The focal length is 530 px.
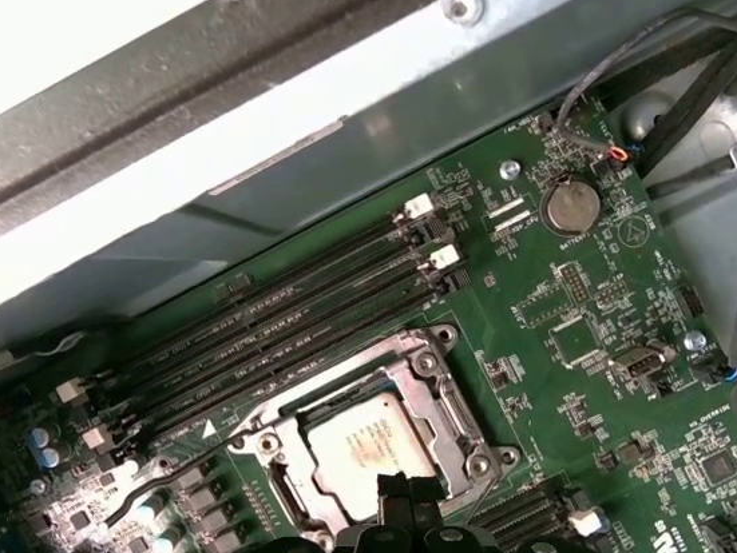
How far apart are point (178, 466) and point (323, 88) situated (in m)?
0.195

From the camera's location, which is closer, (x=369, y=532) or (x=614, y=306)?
(x=369, y=532)

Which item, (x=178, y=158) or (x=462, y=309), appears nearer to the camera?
(x=178, y=158)

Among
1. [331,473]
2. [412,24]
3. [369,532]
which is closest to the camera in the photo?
[412,24]

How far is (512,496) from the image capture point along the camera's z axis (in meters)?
0.210

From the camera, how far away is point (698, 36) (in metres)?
0.218

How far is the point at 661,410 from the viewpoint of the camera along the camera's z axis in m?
0.209

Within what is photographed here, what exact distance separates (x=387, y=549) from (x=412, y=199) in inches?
5.36

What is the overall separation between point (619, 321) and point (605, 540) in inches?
3.53

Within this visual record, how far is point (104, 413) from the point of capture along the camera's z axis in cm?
20.2

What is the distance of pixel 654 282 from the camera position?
208 mm

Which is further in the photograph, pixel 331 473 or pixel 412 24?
pixel 331 473

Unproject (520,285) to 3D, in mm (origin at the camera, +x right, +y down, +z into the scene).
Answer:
(61, 4, 209)

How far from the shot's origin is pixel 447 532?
0.113 m

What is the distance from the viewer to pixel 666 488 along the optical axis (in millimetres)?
210

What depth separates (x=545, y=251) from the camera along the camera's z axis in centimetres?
20.8

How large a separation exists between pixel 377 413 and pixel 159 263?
0.097 m

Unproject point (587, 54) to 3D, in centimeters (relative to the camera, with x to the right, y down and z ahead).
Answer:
(6.8, -6.9, 16.4)

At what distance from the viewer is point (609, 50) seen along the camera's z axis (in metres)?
0.176

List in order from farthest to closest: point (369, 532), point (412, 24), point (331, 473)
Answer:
1. point (331, 473)
2. point (369, 532)
3. point (412, 24)

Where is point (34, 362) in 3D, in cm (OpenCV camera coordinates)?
(-12.6, 3.3, 19.8)

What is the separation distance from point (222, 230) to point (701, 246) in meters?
0.196

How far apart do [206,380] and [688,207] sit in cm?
21.3
